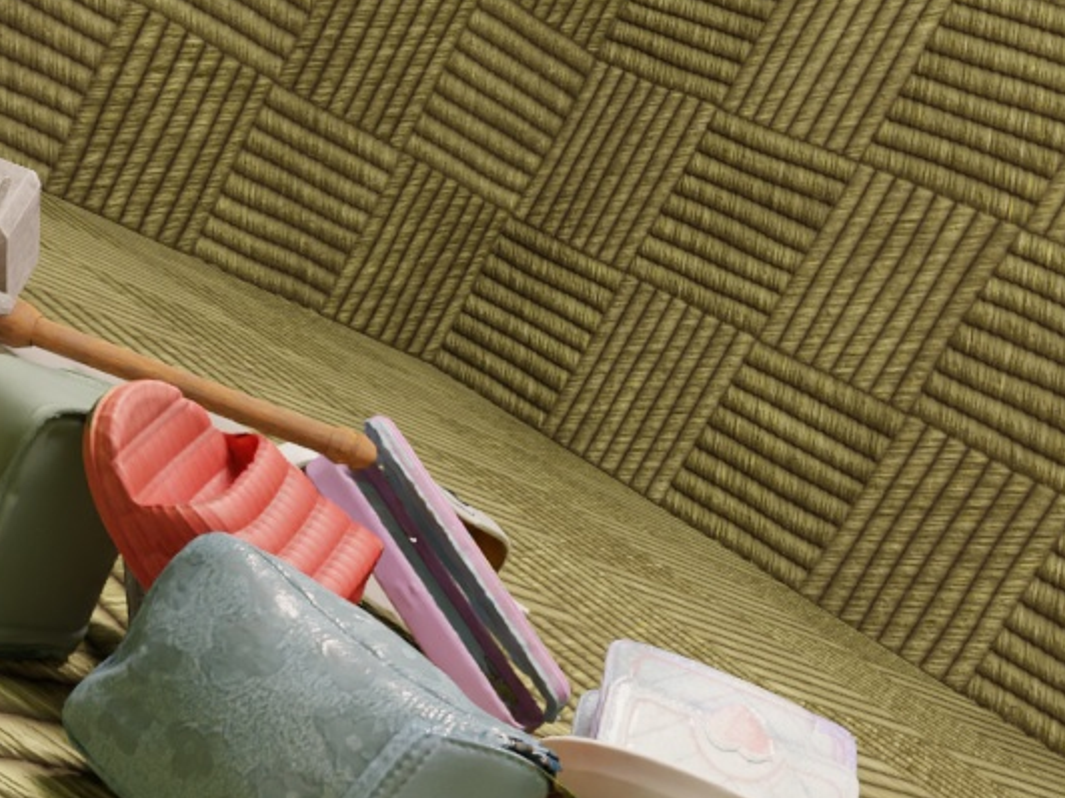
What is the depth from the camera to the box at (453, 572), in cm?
112.1
